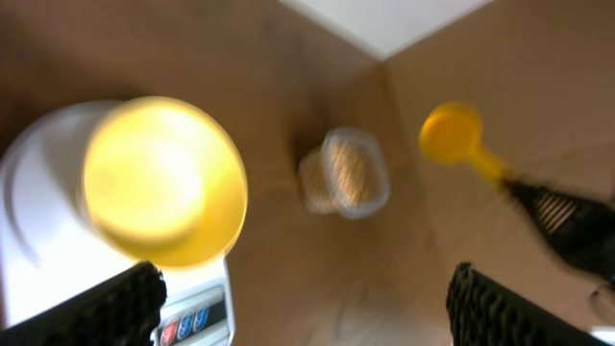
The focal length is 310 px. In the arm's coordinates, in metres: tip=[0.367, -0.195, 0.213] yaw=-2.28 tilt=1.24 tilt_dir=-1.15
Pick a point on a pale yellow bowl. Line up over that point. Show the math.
Pale yellow bowl: pixel (165, 186)
Where the gripper would land: (60, 328)
Gap right in the image ≈ 0.018 m
Gap up in the image ≈ 0.100 m
Image right, in the arm's axes = (cos(yaw), sin(yaw)) = (cos(-2.28), sin(-2.28)) = (-0.651, -0.759)
Image up, in the arm's axes = (-sin(yaw), cos(yaw)) = (0.759, -0.651)
Move = gap right × image right + gap up × image up = 0.018 × (-0.651, -0.759) + 0.100 × (0.759, -0.651) = (0.064, -0.079) m
Target = tip + move = (0.367, -0.195) + (0.064, -0.079) = (0.431, -0.274) m
Distance to move = √(0.064² + (-0.079)²) = 0.102 m
Lined up to begin with (within 0.02 m)? 0.102 ≥ 0.02, so no
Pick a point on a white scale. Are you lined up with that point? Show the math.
White scale: pixel (59, 259)
Where the gripper would land: (60, 328)
Gap right in the image ≈ -0.026 m
Gap up in the image ≈ 0.034 m
Image right, in the arm's axes = (cos(yaw), sin(yaw)) = (cos(-2.28), sin(-2.28)) = (-0.651, -0.759)
Image up, in the arm's axes = (-sin(yaw), cos(yaw)) = (0.759, -0.651)
Move = gap right × image right + gap up × image up = -0.026 × (-0.651, -0.759) + 0.034 × (0.759, -0.651) = (0.043, -0.002) m
Target = tip + move = (0.367, -0.195) + (0.043, -0.002) = (0.410, -0.197) m
Distance to move = √(0.043² + (-0.002)²) = 0.043 m
Lined up (within 0.02 m)? 0.043 ≥ 0.02, so no
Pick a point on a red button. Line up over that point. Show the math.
Red button: pixel (171, 328)
Where the gripper would land: (60, 328)
Gap right in the image ≈ 0.068 m
Gap up in the image ≈ 0.005 m
Image right, in the arm's axes = (cos(yaw), sin(yaw)) = (cos(-2.28), sin(-2.28)) = (-0.651, -0.759)
Image up, in the arm's axes = (-sin(yaw), cos(yaw)) = (0.759, -0.651)
Move = gap right × image right + gap up × image up = 0.068 × (-0.651, -0.759) + 0.005 × (0.759, -0.651) = (-0.040, -0.055) m
Target = tip + move = (0.367, -0.195) + (-0.040, -0.055) = (0.327, -0.250) m
Distance to move = √((-0.040)² + (-0.055)²) = 0.068 m
Lined up to begin with (within 0.02 m)? 0.068 ≥ 0.02, so no
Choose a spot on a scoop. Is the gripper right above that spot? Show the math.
Scoop: pixel (452, 131)
Where the gripper would land: (60, 328)
Gap right in the image ≈ 0.255 m
Gap up in the image ≈ 0.223 m
Image right, in the arm's axes = (cos(yaw), sin(yaw)) = (cos(-2.28), sin(-2.28)) = (-0.651, -0.759)
Image up, in the arm's axes = (-sin(yaw), cos(yaw)) = (0.759, -0.651)
Move = gap right × image right + gap up × image up = 0.255 × (-0.651, -0.759) + 0.223 × (0.759, -0.651) = (0.003, -0.339) m
Target = tip + move = (0.367, -0.195) + (0.003, -0.339) = (0.370, -0.534) m
Distance to move = √(0.003² + (-0.339)²) = 0.339 m
Lined up (within 0.02 m)? 0.339 ≥ 0.02, so no
